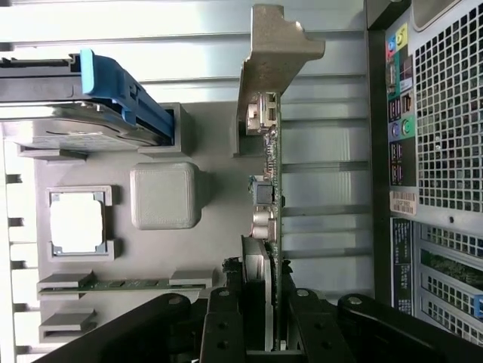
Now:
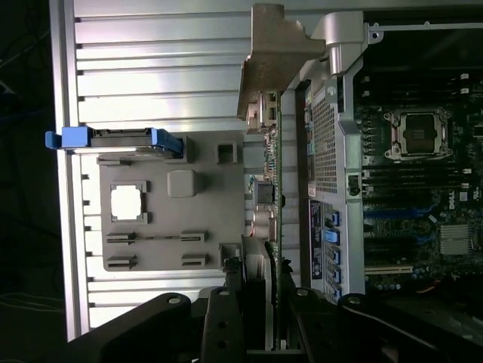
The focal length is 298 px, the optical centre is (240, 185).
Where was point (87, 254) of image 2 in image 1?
[16, 308]
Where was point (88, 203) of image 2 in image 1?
[20, 221]
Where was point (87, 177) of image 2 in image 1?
[18, 179]
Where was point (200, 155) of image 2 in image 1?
[205, 140]
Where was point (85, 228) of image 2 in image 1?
[13, 265]
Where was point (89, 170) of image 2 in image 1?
[19, 168]
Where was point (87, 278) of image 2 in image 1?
[16, 348]
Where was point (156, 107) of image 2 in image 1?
[131, 61]
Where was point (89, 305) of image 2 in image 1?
out of view
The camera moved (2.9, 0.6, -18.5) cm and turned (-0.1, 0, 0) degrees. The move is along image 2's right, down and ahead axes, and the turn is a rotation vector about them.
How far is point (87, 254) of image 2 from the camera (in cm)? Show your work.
Match in image 1: (16, 308)
Lens distortion: small
Without the rotation = (16, 308) rotated by (0.1, 0, 0) degrees = (16, 307)
Shift in x = 16 - 87 = -71 px
Pixels from centre = 16 - 240 = -224 px
Depth = (focal length * move right - pixels from centre * move ahead) / shift = (298 * 2.9 - (-224) * (-18.5)) / (-71) = (864.2 - 4144) / (-71) = -3279.8 / (-71) = 46.2 cm
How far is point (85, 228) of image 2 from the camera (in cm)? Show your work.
Match in image 1: (13, 265)
Lens distortion: small
Without the rotation = (13, 265) rotated by (0.1, 0, 0) degrees = (13, 264)
Shift in x = 13 - 85 = -72 px
Pixels from centre = 13 - 240 = -227 px
Depth = (focal length * move right - pixels from centre * move ahead) / shift = (298 * 2.9 - (-227) * (-18.5)) / (-72) = (864.2 - 4199.5) / (-72) = -3335.3 / (-72) = 46.3 cm
